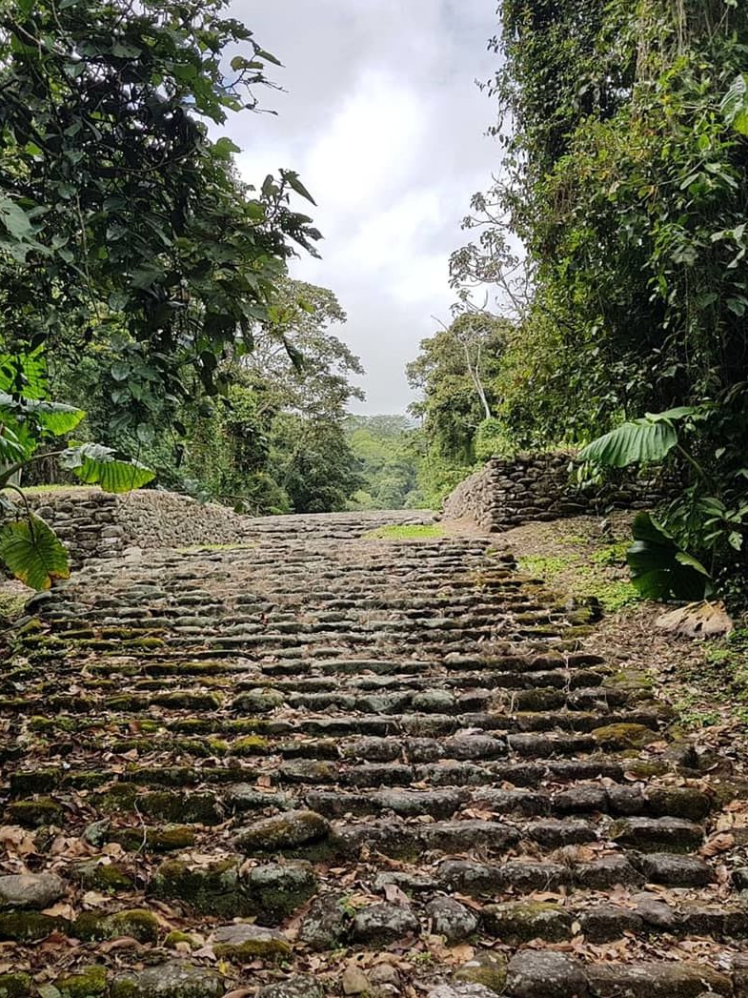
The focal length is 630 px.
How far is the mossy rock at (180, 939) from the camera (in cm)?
235.0
